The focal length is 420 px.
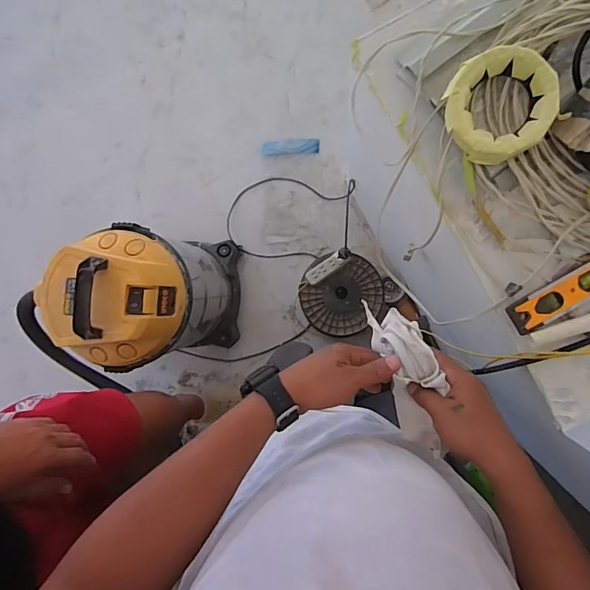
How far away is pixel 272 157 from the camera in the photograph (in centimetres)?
137.1

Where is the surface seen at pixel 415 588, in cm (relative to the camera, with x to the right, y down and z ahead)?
(8.1, 19.3, 28.7)

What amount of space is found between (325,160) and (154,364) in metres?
0.874

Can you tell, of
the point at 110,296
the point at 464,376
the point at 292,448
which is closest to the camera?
the point at 464,376

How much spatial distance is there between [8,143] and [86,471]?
1370mm

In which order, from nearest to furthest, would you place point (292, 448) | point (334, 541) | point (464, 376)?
point (334, 541) < point (464, 376) < point (292, 448)

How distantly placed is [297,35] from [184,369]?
1.178 m

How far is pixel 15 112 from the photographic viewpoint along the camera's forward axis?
1.507 m

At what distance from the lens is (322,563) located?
29.6 cm

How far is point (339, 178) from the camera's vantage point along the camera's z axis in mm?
1365

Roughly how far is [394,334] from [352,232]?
0.919m

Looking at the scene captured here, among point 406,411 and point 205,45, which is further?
point 205,45

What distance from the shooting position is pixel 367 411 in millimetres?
623

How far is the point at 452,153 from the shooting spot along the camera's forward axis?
52.6 centimetres

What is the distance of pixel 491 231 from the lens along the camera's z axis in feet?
1.720

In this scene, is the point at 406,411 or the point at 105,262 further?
the point at 105,262

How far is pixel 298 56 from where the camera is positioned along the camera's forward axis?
4.483ft

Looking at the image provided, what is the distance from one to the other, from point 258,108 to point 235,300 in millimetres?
649

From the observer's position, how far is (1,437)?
1.747 ft

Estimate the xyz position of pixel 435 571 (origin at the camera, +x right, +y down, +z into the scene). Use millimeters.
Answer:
(99, 192, 301)

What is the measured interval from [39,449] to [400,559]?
453mm

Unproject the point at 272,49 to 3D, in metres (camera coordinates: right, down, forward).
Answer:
(-0.075, -0.831, 1.379)

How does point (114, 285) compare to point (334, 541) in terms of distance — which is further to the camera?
point (114, 285)
